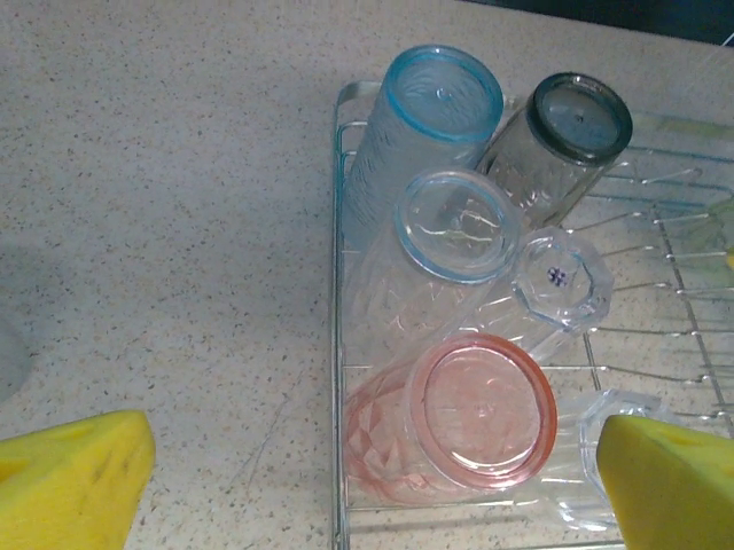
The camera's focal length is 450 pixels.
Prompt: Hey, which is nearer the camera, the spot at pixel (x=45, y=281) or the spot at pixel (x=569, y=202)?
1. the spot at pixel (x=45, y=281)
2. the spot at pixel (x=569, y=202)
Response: 2.

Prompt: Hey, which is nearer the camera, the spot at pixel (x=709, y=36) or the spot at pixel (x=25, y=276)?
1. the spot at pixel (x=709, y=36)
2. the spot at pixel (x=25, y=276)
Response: 2.

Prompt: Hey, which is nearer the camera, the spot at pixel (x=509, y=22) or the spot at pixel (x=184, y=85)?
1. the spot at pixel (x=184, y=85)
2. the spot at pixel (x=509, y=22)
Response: 1.

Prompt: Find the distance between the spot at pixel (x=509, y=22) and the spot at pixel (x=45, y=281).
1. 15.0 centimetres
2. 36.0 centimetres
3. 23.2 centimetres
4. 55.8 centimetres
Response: 4.

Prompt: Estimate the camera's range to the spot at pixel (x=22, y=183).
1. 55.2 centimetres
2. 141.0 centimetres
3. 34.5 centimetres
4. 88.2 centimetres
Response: 3.

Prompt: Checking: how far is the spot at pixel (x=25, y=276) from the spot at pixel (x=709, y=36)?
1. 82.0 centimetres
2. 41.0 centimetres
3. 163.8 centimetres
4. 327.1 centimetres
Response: 1.

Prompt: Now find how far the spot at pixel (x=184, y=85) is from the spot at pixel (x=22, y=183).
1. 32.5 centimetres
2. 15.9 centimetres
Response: 2.

